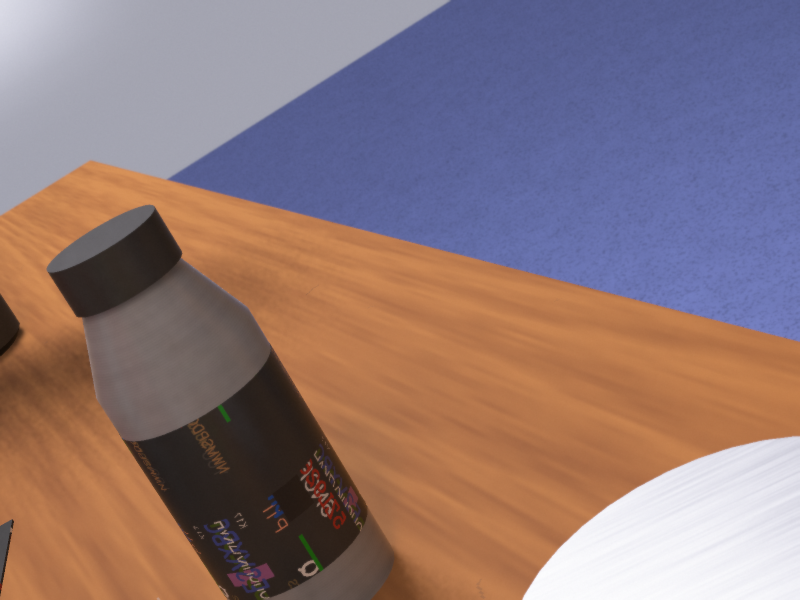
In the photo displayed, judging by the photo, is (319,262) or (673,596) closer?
(673,596)

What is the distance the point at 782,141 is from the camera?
2625 millimetres

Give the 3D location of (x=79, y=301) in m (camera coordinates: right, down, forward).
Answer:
(-0.076, 0.000, 0.371)

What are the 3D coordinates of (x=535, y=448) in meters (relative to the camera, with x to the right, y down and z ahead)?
(0.037, 0.040, 0.424)

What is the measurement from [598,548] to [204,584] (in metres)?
0.186

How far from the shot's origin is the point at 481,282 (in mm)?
557

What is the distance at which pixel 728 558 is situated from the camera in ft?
0.890

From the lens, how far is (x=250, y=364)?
378 mm

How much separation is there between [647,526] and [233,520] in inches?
4.88

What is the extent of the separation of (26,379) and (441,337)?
0.952ft

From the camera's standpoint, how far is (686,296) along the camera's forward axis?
7.465ft

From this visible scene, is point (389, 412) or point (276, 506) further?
point (389, 412)

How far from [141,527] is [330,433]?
0.231 ft

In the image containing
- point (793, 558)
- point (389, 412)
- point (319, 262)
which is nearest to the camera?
point (793, 558)

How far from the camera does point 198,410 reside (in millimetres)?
371

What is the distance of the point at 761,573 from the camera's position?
0.263m

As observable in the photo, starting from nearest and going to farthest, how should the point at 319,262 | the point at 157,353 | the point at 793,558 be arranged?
the point at 793,558 → the point at 157,353 → the point at 319,262

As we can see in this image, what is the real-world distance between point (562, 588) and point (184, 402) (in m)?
0.118

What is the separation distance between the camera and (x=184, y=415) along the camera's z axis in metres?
0.371

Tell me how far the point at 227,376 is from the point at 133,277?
0.106 ft

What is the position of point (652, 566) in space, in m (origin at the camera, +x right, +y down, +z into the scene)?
(0.045, 0.048, 0.281)

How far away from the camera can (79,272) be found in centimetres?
36.6

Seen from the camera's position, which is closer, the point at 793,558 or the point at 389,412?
the point at 793,558
